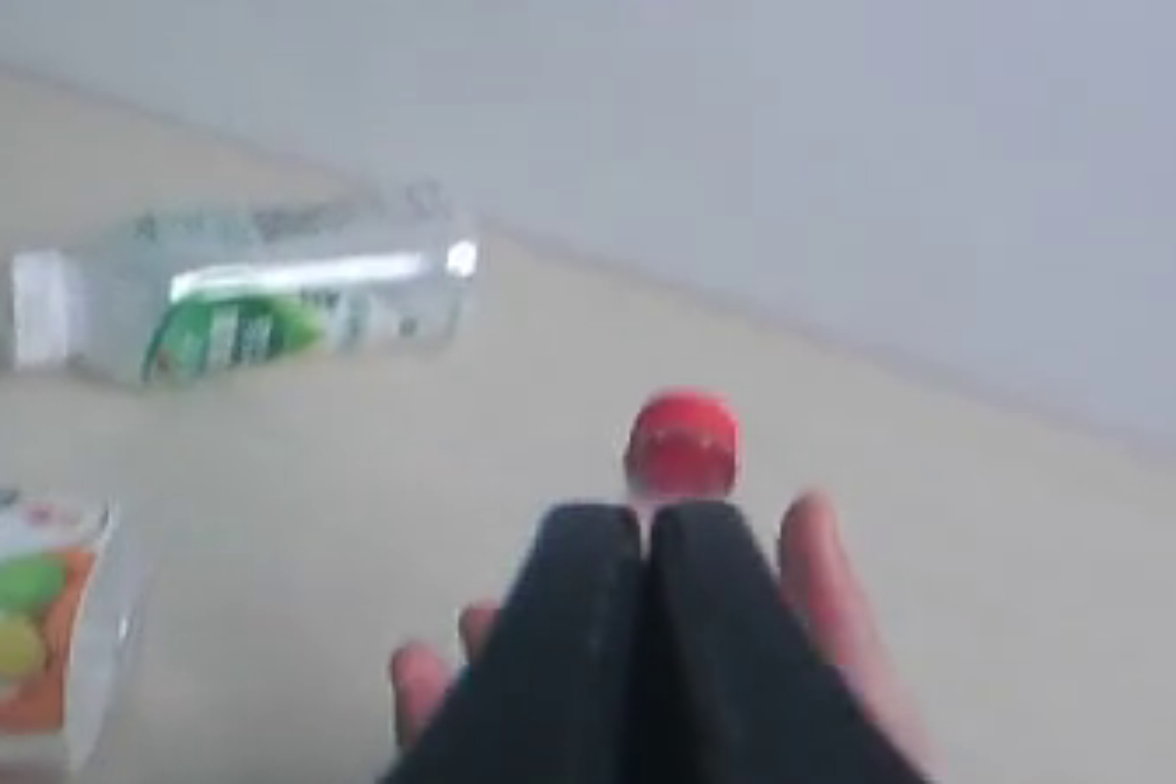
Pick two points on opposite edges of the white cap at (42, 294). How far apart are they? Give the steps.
Actual size ≈ 4.1 cm
Edges: (42, 253), (42, 365)
Apparent size = 365 - 253 = 112 px
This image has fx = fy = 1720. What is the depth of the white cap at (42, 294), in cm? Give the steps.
Depth = focal length × actual size / apparent size = 1720 × 4.1 / 112 = 63.0 cm
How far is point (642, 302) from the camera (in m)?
0.754
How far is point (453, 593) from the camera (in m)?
0.576
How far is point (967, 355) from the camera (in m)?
0.732
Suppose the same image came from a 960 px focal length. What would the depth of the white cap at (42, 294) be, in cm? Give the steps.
Depth = focal length × actual size / apparent size = 960 × 4.1 / 112 = 35.1 cm
